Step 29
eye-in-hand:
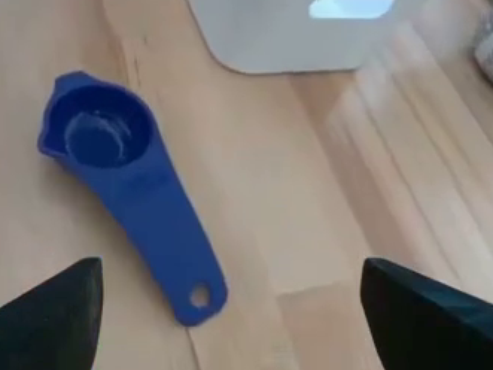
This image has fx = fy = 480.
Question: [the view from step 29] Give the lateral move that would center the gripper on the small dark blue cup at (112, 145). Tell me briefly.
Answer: Close to 0.054 m left.

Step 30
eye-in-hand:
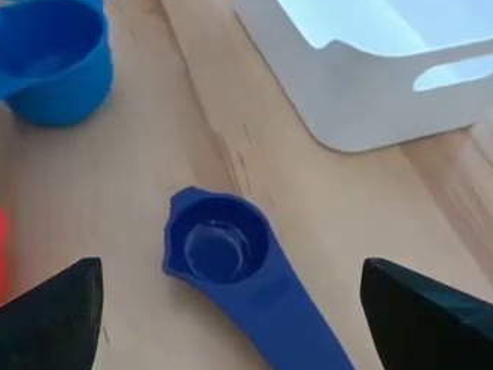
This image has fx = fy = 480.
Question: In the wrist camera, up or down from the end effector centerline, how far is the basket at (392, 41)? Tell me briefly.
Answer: Around 0.034 m up, I think.

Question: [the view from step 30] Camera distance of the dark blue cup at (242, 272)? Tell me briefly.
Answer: It's roughly 0.245 m from the lens.

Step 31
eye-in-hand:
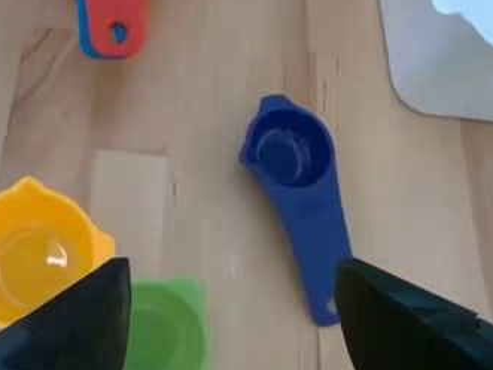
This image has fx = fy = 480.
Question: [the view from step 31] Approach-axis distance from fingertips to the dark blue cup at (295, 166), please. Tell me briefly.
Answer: 0.187 m or so.

